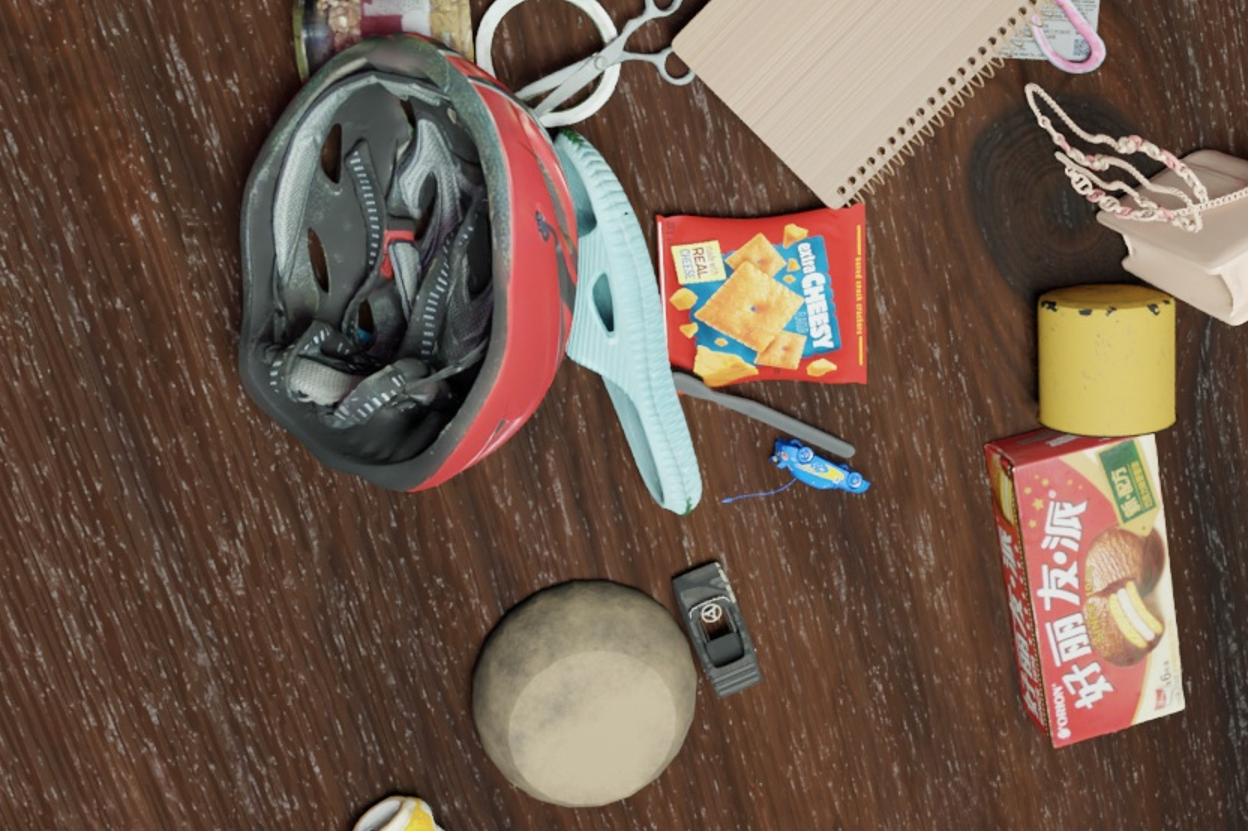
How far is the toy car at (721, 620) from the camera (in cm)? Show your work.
Opposite edges: (693, 567), (740, 691)
Actual span across the view ≈ 9.5 cm
Span in the image = √((740 - 693)² + (691 - 567)²) = 133 px
Focal length ≈ 1380 px
Distance from the camera = focal length × actual span / span in the image = 1380 × 9.5 / 133 = 98.6 cm
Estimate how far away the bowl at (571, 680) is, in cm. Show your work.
Opposite edges: (583, 580), (583, 806)
Actual span across the view ≈ 16.1 cm
Span in the image = 806 - 580 = 226 px
Distance from the camera = focal length × actual span / span in the image = 1380 × 16.1 / 226 = 98.3 cm
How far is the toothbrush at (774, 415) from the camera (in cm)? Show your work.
Opposite edges: (672, 378), (855, 452)
Actual span across the view ≈ 14.0 cm
Span in the image = √((855 - 672)² + (452 - 378)²) = 197 px
Distance from the camera = focal length × actual span / span in the image = 1380 × 14.0 / 197 = 98.1 cm
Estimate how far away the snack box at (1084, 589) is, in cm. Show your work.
Opposite edges: (1050, 429), (1096, 736)
Actual span across the view ≈ 23.8 cm
Span in the image = √((1096 - 1050)² + (736 - 429)²) = 310 px
Distance from the camera = focal length × actual span / span in the image = 1380 × 23.8 / 310 = 105.9 cm
